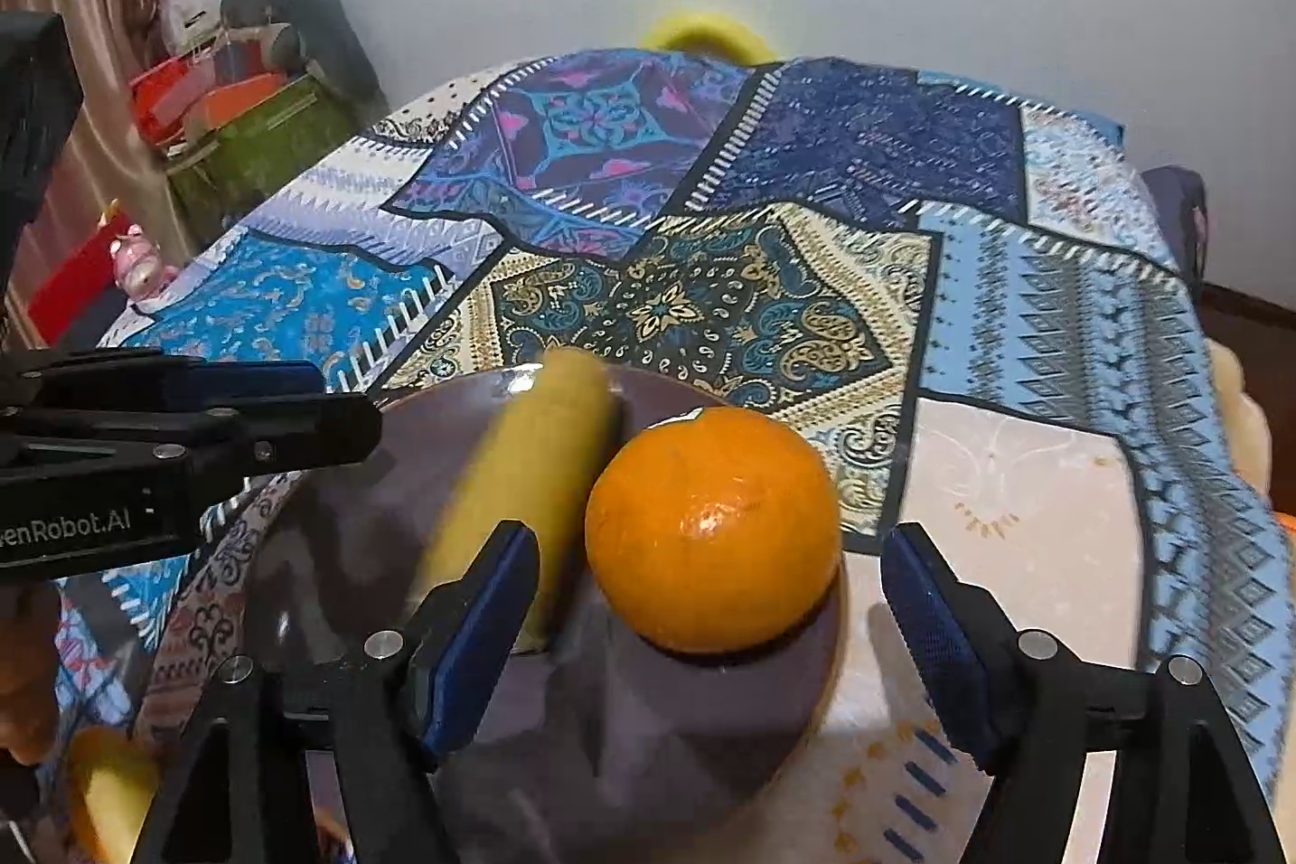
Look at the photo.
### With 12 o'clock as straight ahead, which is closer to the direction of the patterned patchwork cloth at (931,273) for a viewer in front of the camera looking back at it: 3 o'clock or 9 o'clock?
9 o'clock

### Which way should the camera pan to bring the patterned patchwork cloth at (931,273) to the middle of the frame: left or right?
right

